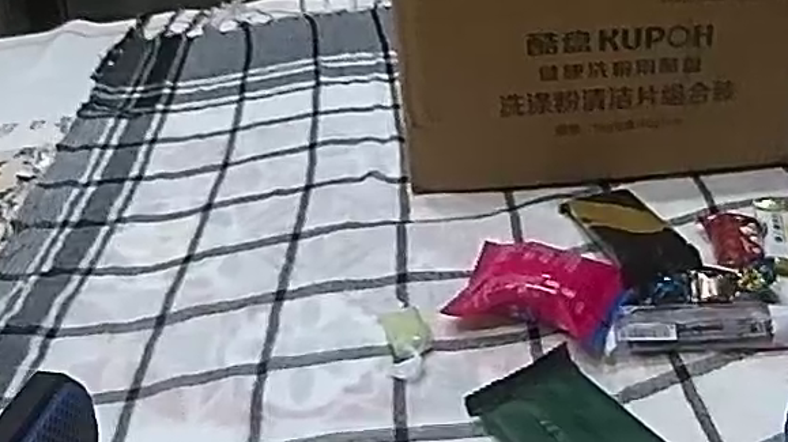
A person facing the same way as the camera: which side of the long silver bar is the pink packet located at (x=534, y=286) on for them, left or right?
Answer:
Left
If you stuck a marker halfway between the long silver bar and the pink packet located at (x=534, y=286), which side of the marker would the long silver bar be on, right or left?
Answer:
Right
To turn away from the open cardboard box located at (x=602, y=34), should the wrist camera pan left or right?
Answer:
Left
